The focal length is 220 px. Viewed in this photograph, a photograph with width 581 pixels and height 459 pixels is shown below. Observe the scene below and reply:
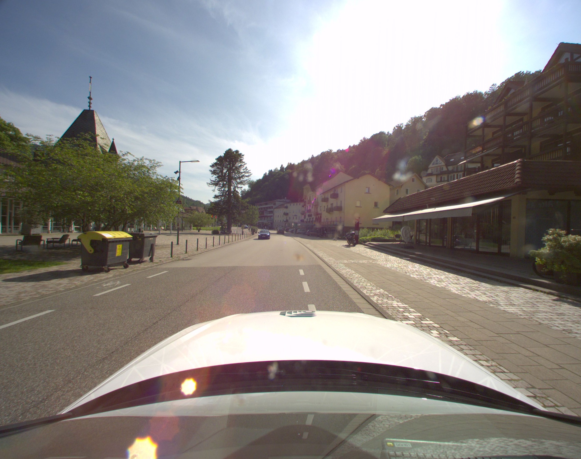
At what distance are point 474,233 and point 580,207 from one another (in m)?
4.12

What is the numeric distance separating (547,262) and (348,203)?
4411 centimetres

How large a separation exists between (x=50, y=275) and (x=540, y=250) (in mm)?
14426

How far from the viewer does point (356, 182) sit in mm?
49189

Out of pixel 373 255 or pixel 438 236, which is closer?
pixel 373 255

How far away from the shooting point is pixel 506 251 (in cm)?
1095

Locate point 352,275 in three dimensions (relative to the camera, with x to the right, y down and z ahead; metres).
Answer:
(1.94, 1.58, 7.34)

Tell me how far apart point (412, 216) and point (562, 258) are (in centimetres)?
844

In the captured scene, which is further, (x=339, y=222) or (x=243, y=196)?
(x=339, y=222)

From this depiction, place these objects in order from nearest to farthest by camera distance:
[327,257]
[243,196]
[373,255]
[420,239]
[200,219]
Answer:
[327,257]
[373,255]
[420,239]
[243,196]
[200,219]

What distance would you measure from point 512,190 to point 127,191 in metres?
19.3

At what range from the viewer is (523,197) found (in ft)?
33.0

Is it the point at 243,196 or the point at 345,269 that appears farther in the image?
the point at 243,196

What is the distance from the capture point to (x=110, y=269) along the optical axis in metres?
8.06

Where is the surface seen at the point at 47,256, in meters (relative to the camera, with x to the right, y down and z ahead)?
(-11.61, 1.30, 10.20)

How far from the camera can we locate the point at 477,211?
1188cm

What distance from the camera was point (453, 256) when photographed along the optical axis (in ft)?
34.5

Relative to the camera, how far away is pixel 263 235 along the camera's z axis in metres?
33.5

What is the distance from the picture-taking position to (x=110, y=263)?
26.1 feet

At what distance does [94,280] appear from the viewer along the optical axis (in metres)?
6.79

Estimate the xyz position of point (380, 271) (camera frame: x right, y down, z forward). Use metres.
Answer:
(3.16, 1.59, 7.98)

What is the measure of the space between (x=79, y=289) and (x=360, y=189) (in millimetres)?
49409

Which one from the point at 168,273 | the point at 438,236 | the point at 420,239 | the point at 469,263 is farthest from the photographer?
the point at 438,236
